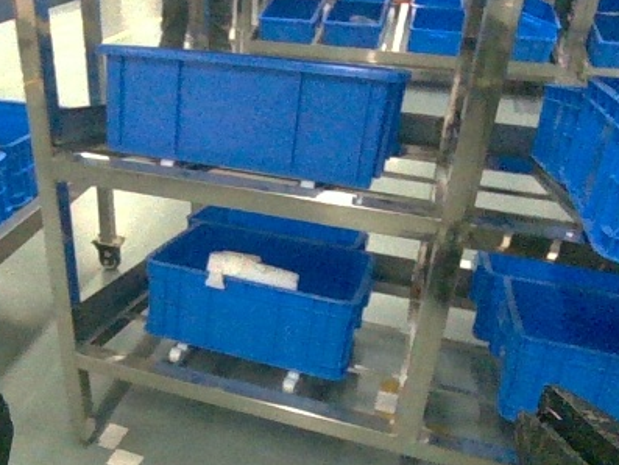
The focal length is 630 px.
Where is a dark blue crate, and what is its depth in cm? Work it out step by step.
Pixel: (289, 330)
Edges: (148, 276), (361, 318)
Apparent span = sqrt((361 - 148)**2 + (318 - 276)**2) = 217 px
Real span ~ 41.7 cm
Depth = focal length * real span / apparent span = 630 * 41.7 / 217 = 121.1 cm
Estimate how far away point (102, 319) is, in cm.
137.3
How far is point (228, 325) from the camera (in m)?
1.23
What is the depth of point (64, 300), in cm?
118.5
